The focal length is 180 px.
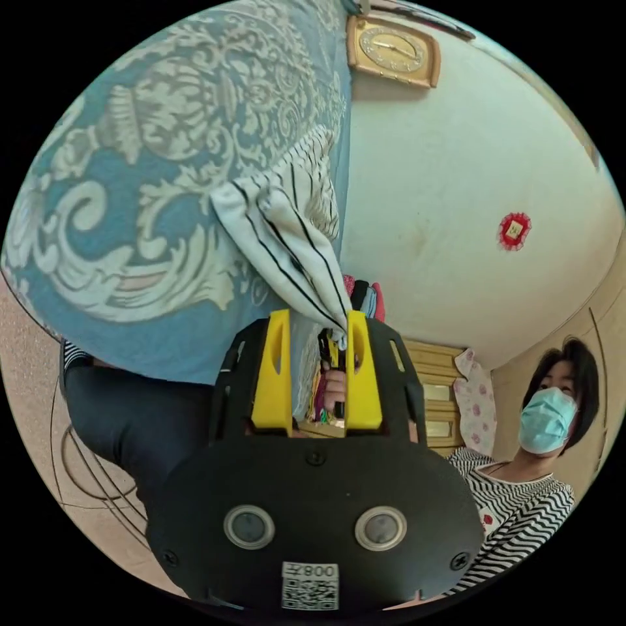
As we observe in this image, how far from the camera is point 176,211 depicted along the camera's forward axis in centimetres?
8.1

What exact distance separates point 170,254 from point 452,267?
1.66 meters

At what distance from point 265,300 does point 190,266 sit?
0.470ft

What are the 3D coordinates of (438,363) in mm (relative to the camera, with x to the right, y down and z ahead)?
(1593, 573, 2026)

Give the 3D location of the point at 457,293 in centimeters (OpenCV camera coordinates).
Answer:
(131.0, -24.0, 138.7)

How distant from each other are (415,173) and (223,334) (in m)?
1.20

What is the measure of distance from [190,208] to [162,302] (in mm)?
63

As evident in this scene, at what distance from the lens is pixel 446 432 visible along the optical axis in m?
1.60

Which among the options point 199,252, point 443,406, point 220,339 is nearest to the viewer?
point 199,252

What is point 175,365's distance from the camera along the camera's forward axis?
112 millimetres

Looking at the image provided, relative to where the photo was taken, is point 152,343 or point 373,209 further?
point 373,209

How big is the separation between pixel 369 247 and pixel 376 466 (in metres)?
1.42

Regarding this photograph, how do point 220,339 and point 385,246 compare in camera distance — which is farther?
point 385,246

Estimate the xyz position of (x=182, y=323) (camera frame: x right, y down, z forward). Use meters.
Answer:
(-0.092, 0.003, 0.108)

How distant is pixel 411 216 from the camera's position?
38.55 inches

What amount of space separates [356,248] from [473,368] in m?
2.33

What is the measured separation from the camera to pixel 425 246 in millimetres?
1130

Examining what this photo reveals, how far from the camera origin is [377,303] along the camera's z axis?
1377mm

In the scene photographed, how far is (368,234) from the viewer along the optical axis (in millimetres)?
1186

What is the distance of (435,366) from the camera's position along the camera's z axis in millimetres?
2010

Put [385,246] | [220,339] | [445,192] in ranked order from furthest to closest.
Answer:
[385,246] → [445,192] → [220,339]

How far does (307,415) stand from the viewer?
3.650 feet

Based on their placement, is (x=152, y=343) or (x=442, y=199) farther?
(x=442, y=199)
